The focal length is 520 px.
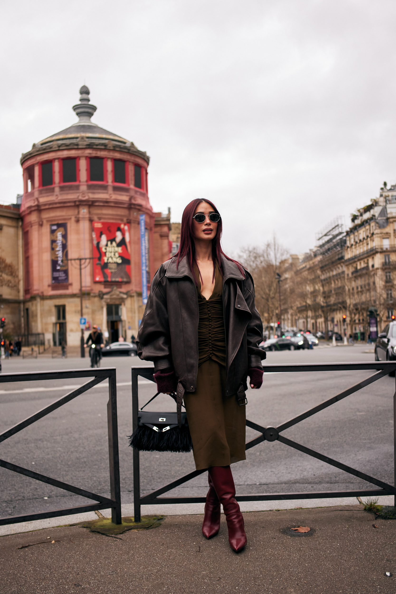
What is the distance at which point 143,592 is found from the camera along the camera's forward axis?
2.48 m

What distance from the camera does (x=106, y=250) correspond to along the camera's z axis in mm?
56812

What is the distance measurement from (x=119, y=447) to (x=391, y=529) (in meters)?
4.26

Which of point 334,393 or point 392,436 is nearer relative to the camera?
point 392,436

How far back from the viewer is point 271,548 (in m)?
2.91

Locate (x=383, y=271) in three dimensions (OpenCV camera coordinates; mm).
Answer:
(27376, -3813, 77000)

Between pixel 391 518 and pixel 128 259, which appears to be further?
pixel 128 259

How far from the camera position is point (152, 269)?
65125 mm

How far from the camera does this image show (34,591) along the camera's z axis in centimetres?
252

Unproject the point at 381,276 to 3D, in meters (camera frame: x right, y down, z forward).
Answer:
(27.08, -3.06, 76.75)

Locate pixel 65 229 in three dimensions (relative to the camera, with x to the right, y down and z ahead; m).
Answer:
(-14.45, -7.30, 56.66)

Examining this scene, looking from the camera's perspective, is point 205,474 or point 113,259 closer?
point 205,474

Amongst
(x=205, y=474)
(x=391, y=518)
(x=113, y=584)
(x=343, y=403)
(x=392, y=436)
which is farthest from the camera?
(x=343, y=403)

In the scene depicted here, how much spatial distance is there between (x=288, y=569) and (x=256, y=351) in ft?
3.81

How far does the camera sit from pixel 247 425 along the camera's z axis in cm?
338

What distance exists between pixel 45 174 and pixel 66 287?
12.9m

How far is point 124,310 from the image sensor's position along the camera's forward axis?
184 feet

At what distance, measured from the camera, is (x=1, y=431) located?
288 inches

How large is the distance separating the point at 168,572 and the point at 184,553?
232 millimetres

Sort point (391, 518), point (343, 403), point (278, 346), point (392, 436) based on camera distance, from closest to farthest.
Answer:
point (391, 518) → point (392, 436) → point (343, 403) → point (278, 346)

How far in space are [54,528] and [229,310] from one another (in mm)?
1808

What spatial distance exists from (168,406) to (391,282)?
64876mm

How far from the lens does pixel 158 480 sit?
5.04 metres
